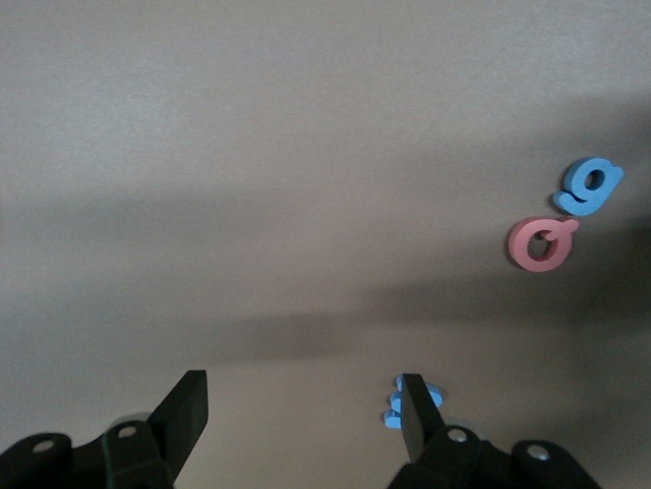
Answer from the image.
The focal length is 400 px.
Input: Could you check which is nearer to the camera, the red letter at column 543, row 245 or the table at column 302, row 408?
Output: It's the red letter.
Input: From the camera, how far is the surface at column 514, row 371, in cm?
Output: 25.9 centimetres from the camera.
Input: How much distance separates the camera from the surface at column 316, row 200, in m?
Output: 0.235 metres.
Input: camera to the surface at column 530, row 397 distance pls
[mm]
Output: It's roughly 264 millimetres from the lens.
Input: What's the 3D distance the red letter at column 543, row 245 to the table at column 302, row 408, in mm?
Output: About 191 millimetres, straight-line.
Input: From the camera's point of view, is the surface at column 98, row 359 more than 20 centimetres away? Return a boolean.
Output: true
